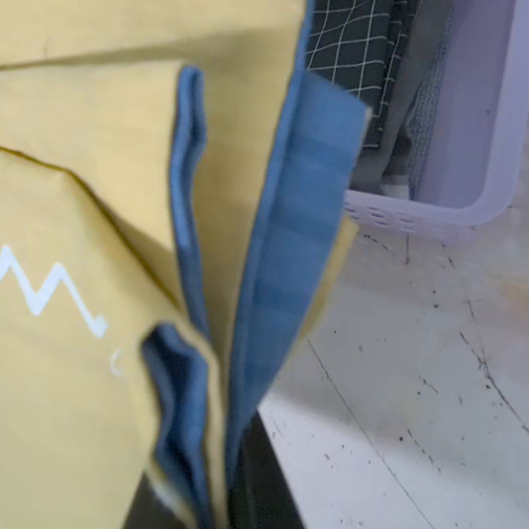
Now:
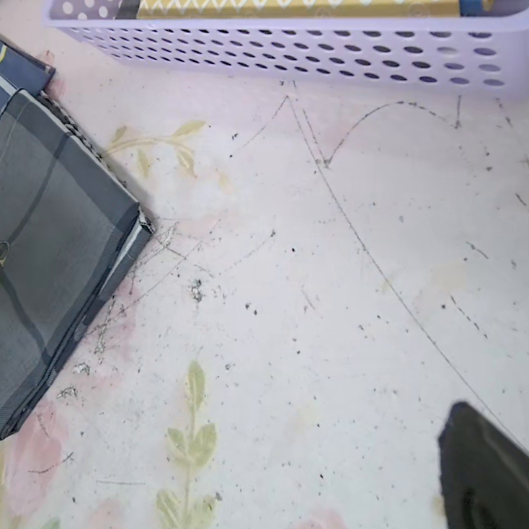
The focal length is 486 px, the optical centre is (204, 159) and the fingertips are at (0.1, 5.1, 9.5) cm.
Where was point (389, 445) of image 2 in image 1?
out of view
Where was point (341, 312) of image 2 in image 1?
[308, 440]
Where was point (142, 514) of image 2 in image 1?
out of view
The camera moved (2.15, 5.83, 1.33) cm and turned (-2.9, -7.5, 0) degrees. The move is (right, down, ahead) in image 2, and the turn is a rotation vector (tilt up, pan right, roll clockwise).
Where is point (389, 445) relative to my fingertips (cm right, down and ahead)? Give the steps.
Match in image 1: out of view, so can't triangulate
Depth by eye ≈ 22.8 cm
Right of the camera ≈ 8.7 cm
Down from the camera ≈ 12.5 cm
Offset = (right, down, depth) − fingertips = (8.7, 12.5, 22.8) − (0.1, 5.1, 9.5) = (8.6, 7.4, 13.3) cm
Between the fingers? no
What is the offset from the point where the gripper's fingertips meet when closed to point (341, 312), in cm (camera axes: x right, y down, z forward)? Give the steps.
Match in image 1: (308, 440)
Lens distortion: small, but non-square pixels can throw off triangulation
Depth by eye ≈ 26.0 cm
Right of the camera ≈ 7.4 cm
Down from the camera ≈ 7.7 cm
Offset = (right, down, depth) − fingertips = (7.4, 7.7, 26.0) − (0.1, 5.1, 9.5) = (7.3, 2.6, 16.5) cm
Between the fingers? no
